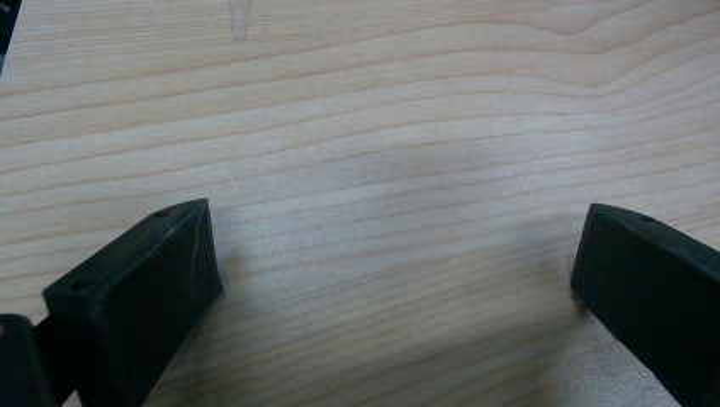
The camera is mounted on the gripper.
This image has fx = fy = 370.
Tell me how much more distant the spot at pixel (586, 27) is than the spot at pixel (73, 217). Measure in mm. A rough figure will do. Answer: Approximately 31 millimeters.
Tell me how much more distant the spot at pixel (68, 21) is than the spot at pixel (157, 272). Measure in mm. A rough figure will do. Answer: Approximately 74 millimeters.
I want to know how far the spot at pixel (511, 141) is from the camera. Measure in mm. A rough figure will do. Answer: Approximately 117 millimeters.
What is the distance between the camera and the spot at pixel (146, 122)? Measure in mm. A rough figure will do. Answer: Approximately 121 millimeters.
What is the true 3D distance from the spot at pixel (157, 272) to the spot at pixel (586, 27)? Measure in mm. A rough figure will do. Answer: Approximately 162 millimeters.
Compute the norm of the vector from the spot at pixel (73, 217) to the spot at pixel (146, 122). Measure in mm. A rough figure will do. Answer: Approximately 36 millimeters.
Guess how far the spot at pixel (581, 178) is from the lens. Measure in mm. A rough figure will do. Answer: Approximately 111 millimeters.
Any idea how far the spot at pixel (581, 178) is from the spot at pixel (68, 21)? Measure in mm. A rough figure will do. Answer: Approximately 191 millimeters.
